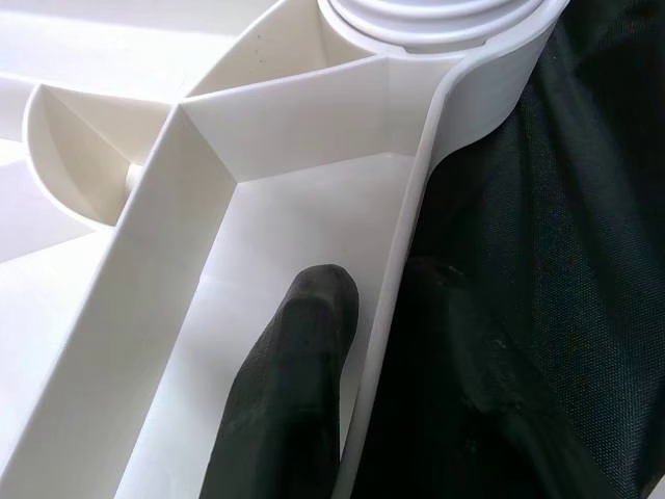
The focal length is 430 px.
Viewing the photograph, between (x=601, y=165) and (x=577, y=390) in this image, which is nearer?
(x=577, y=390)

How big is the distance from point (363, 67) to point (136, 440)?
10.7cm

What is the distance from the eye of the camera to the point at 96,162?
135 millimetres

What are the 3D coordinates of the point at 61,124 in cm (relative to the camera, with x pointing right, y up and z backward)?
(-8.3, 3.7, -12.8)

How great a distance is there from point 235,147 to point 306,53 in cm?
3.6

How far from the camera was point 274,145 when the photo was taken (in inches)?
4.92

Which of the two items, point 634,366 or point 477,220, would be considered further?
point 477,220

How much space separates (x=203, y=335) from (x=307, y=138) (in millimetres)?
63

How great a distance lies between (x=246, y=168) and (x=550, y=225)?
93mm

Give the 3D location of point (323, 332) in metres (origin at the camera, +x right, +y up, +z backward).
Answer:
(-0.002, -0.014, -0.067)

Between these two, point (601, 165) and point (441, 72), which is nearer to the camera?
point (441, 72)

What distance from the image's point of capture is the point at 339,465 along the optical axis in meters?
0.064

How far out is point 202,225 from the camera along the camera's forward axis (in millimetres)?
125

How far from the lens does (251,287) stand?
0.402ft

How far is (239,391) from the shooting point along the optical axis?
0.065 meters

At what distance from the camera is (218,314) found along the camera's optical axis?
121mm

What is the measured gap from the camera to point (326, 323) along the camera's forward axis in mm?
69

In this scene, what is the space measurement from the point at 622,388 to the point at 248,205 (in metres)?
0.110

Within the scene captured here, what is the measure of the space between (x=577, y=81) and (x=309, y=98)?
103 millimetres

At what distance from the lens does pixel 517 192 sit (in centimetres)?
13.1

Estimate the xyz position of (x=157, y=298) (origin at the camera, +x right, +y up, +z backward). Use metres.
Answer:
(-0.047, -0.014, -0.111)
